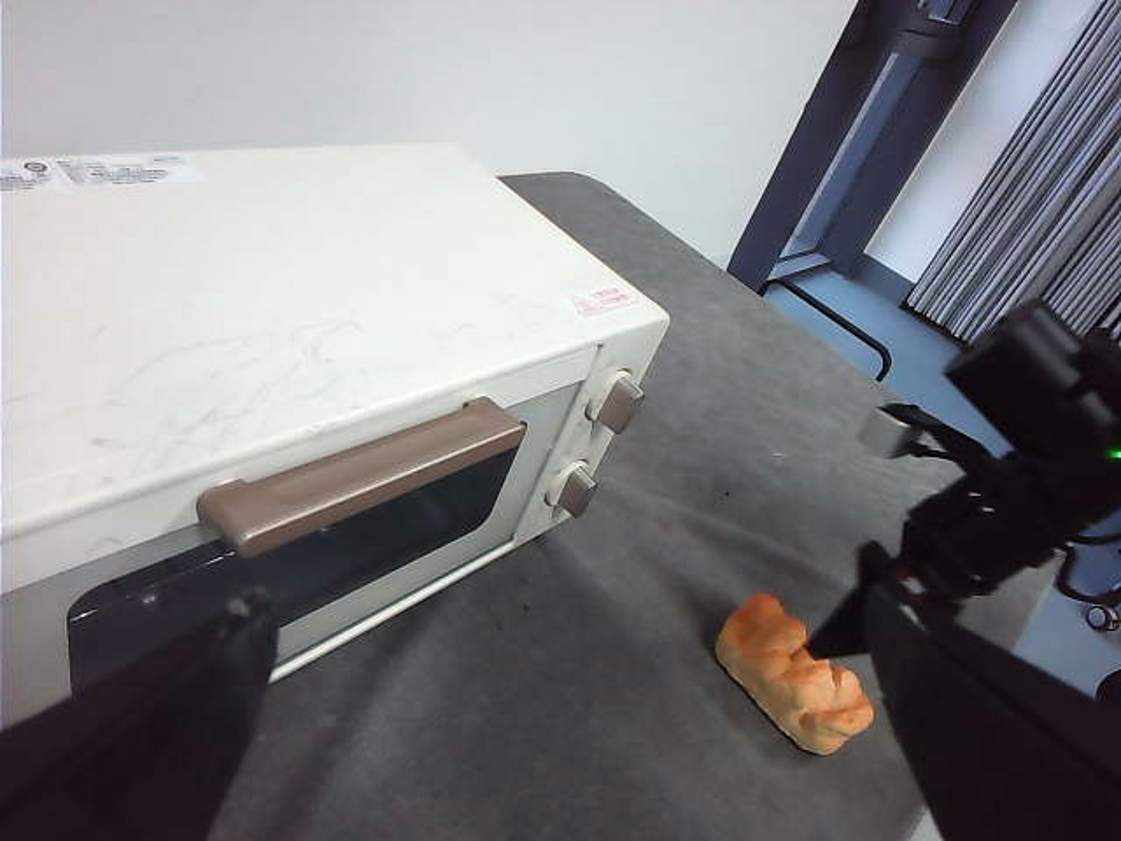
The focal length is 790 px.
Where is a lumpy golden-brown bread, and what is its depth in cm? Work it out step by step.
Position in the image: (815, 701)
Edge pixels: (762, 707), (813, 657)
Size in pixels = √((813 − 762)² + (707 − 657)²) = 71 px
Real size ≈ 4.8 cm
Depth = focal length × real size / size in pixels = 790 × 4.8 / 71 = 53.4 cm
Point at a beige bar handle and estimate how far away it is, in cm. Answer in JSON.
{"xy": [263, 515], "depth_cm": 27.0}
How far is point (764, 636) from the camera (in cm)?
52.0
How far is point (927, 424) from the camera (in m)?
0.45
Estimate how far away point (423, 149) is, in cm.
51.1
